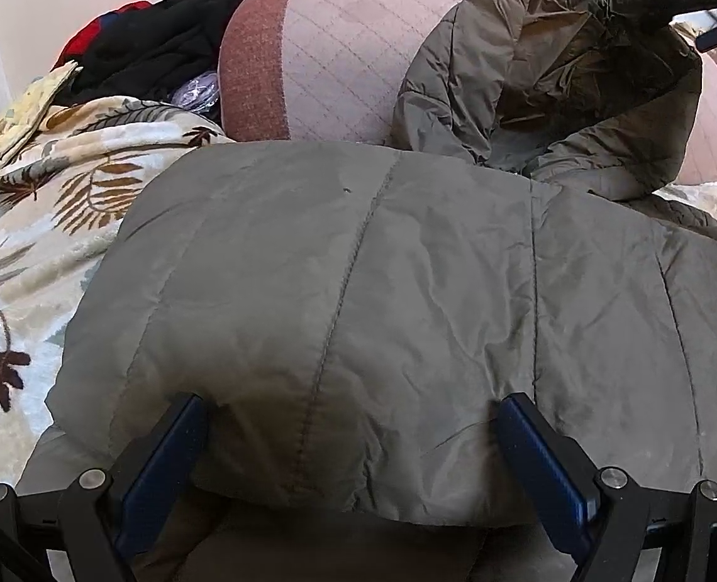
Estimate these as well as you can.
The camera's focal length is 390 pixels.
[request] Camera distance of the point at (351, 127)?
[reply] 15.8 inches
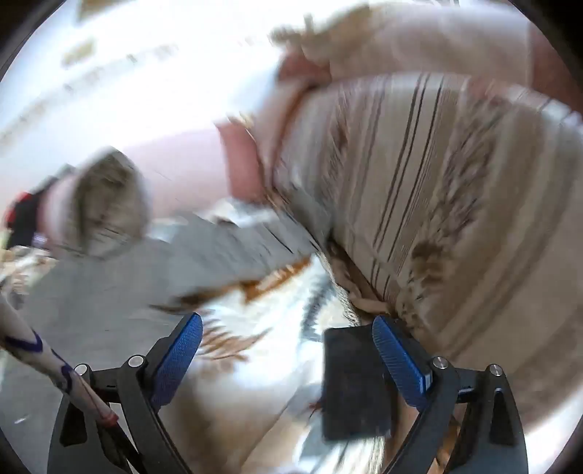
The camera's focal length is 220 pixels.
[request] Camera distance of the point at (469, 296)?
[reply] 6.8 inches
